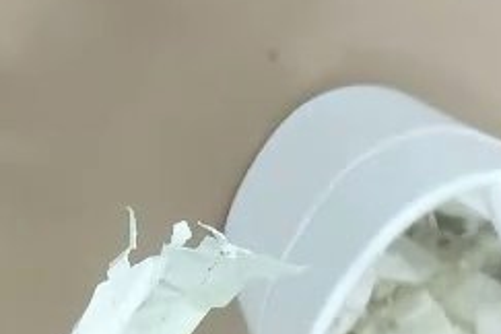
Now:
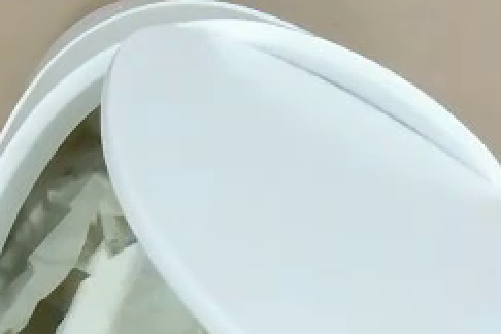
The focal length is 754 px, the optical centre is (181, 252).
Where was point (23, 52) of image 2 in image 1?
[258, 122]
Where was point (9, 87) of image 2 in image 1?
[244, 150]
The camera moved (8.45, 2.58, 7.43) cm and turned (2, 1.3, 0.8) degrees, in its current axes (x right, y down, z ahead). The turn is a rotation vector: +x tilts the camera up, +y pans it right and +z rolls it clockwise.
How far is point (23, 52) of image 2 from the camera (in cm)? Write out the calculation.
In image 1: (258, 122)
Lens distortion: too large to triangulate
Depth ≈ 26.6 cm
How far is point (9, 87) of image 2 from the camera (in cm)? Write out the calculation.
In image 1: (244, 150)
Lens distortion: too large to triangulate
Depth ≈ 27.0 cm
